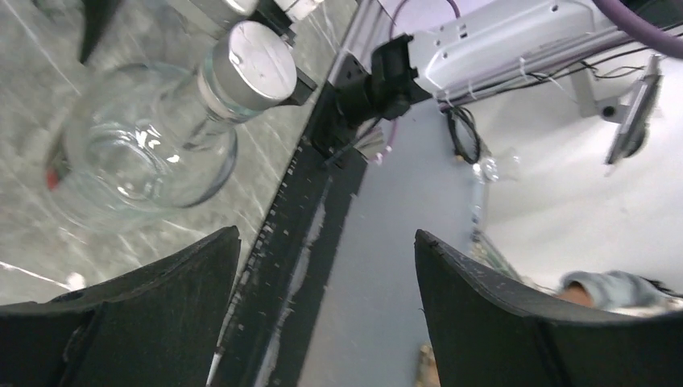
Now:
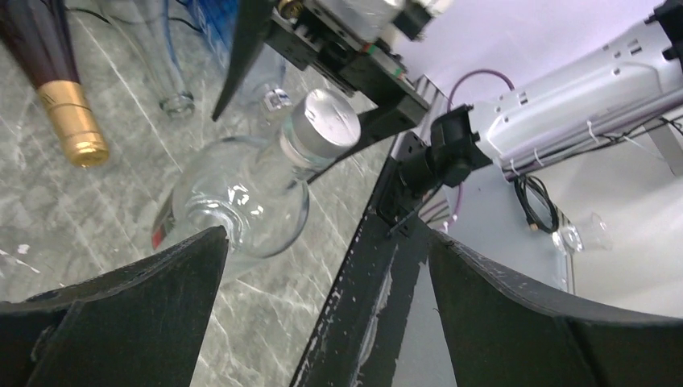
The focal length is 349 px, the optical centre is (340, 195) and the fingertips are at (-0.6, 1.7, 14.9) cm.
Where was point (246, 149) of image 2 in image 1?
[158, 80]
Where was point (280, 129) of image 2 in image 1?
[199, 69]
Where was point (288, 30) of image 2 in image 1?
out of view
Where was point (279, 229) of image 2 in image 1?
[201, 177]
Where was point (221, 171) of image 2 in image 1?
[129, 101]
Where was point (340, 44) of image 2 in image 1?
out of view
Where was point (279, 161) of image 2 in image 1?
[198, 104]
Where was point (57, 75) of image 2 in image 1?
out of view
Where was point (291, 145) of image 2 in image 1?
[211, 91]
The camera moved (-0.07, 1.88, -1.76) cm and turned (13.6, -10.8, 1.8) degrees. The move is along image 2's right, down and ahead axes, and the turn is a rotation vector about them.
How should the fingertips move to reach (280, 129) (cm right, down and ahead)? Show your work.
Match in image 1: (199, 69)
Lens distortion: small
With the camera's turn undone = (199, 69) rotated by (-13.6, 10.8, -1.8) degrees = (274, 164)
Shift in y = 164 - 129 = 35 px
Pixels from centre = 164 - 195 = -31 px
Depth = (focal length * move down - pixels from centre * move ahead) / shift = (349 * 1.88 - (-31) * (-1.76)) / 35 = (656.12 - 54.56) / 35 = 601.56 / 35 = 17.2 cm
Right of the camera = (x - centre x) * depth / focal length = (280 - 340) * 17.2 / 349 = -3.0 cm
Down from the camera = (y - centre y) * depth / focal length = (129 - 195) * 17.2 / 349 = -3.3 cm
Offset = (right, down, depth) - fingertips = (-3.0, -3.3, 17.2) - (-0.6, 1.7, 14.9) = (-2.4, -5.0, 2.3) cm
Between the fingers? no
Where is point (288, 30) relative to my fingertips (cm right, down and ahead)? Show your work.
Match in image 1: out of view, so can't triangulate
Depth ≈ 24.5 cm
Right of the camera = (x - centre x) * depth / focal length = (288 - 340) * 24.5 / 349 = -3.7 cm
Down from the camera = (y - centre y) * depth / focal length = (30 - 195) * 24.5 / 349 = -11.6 cm
Offset = (right, down, depth) - fingertips = (-3.7, -11.6, 24.5) - (-0.6, 1.7, 14.9) = (-3.1, -13.3, 9.6) cm
Between the fingers? no
